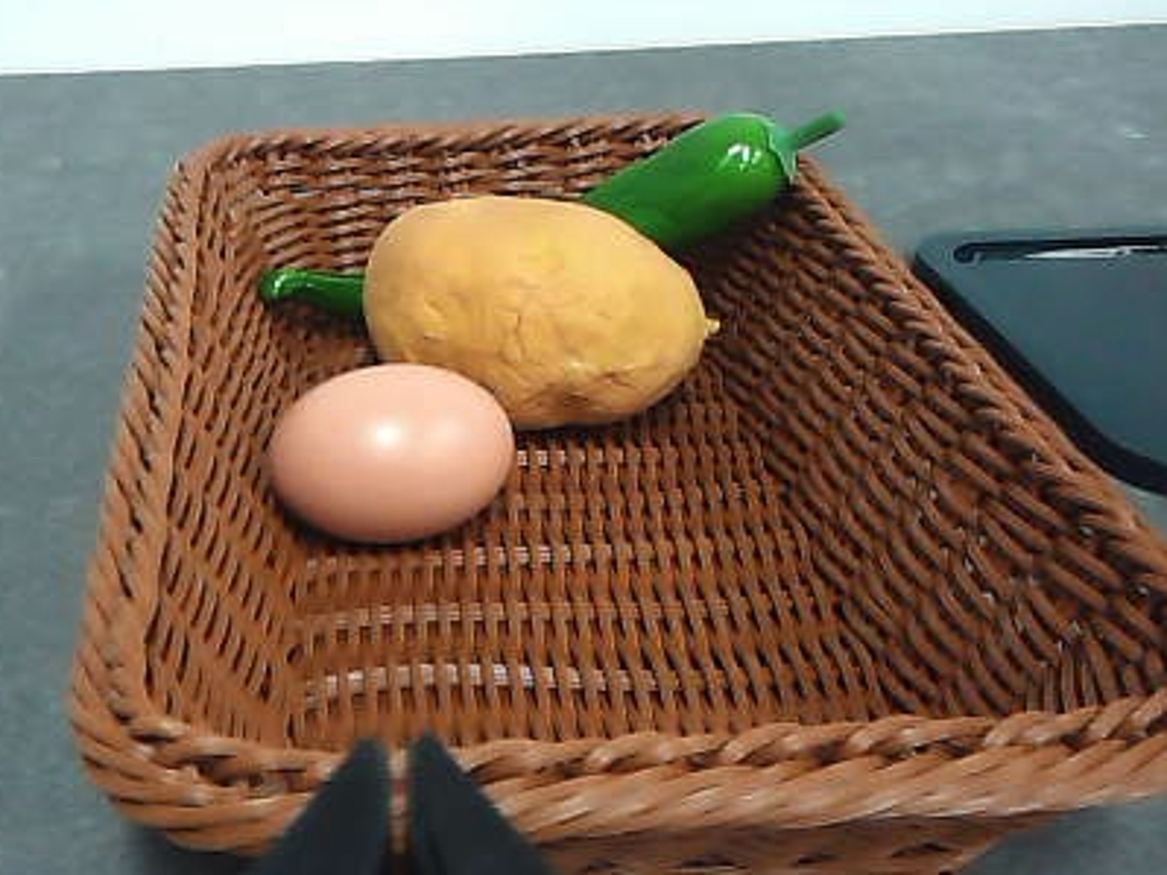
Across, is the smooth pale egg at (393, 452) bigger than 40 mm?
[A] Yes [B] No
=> A
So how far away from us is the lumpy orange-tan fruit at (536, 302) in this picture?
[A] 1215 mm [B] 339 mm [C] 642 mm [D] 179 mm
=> B
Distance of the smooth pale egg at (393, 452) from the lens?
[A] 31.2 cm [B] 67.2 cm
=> A
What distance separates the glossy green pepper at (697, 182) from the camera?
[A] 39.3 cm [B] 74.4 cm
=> A
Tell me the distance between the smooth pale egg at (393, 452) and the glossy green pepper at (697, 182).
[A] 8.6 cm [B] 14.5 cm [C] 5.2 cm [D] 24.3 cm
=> B
